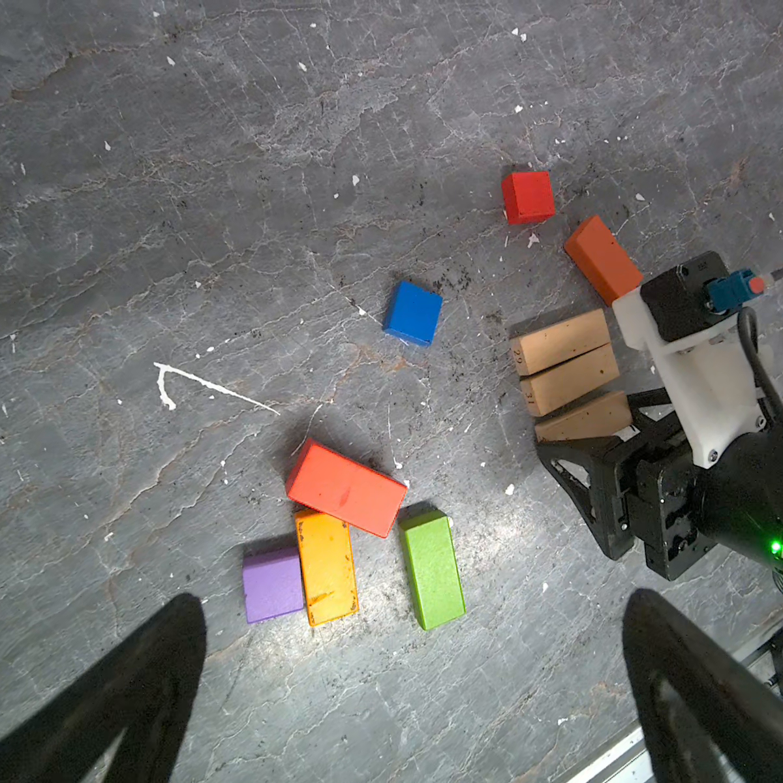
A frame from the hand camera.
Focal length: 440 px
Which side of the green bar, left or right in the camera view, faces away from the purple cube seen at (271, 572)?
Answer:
right
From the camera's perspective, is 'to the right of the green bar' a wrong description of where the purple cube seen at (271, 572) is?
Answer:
yes
